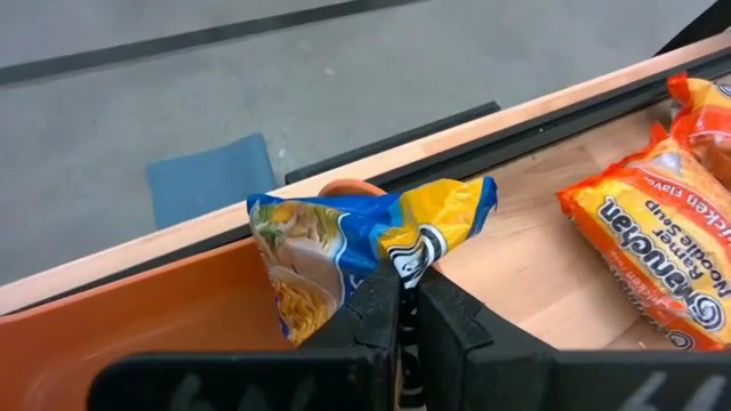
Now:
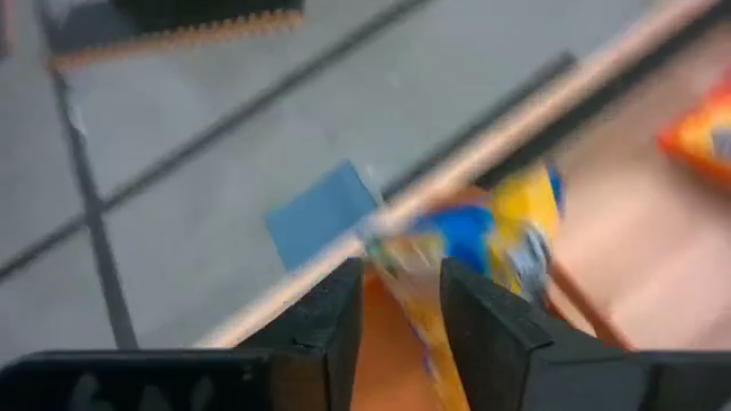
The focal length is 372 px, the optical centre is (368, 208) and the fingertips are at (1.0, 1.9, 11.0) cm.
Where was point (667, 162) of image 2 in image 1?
[562, 217]
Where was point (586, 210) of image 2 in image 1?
[480, 242]
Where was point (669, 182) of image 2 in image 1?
[560, 235]
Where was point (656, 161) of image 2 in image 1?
[552, 214]
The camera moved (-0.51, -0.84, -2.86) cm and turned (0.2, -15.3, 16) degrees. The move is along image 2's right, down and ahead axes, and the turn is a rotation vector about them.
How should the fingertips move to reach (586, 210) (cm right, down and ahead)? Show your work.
Match in image 1: (480, 242)
Lens distortion: small
Corrected for the turn = (480, 242) rotated by (-0.2, 15.3, -16) degrees = (606, 196)
Parallax in x = 606 − 586 = 20 px
Pixels from centre = 606 − 368 = 238 px
Depth = (focal length × move right − pixels from centre × move ahead) ÷ parallax = (372 × (-0.51) − 238 × (-2.86)) ÷ 20 = (-189.72 − (-680.68)) ÷ 20 = 490.96 ÷ 20 = 24.5 cm
Right of the camera ≈ 14.5 cm
Down from the camera ≈ 0.1 cm
From the fingertips = (right, down, depth) − fingertips = (14.5, 0.1, 24.5) − (1.0, 1.9, 11.0) = (13.5, -1.8, 13.5) cm
Would the fingertips close on that exact spot? no
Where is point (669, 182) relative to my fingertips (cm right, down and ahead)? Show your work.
Match in image 1: (560, 235)
Lens distortion: too large to triangulate
Depth by eye ≈ 23.6 cm
Right of the camera ≈ 19.4 cm
Down from the camera ≈ -1.7 cm
From the fingertips = (right, down, depth) − fingertips = (19.4, -1.7, 23.6) − (1.0, 1.9, 11.0) = (18.4, -3.6, 12.6) cm
Would the fingertips close on that exact spot? no
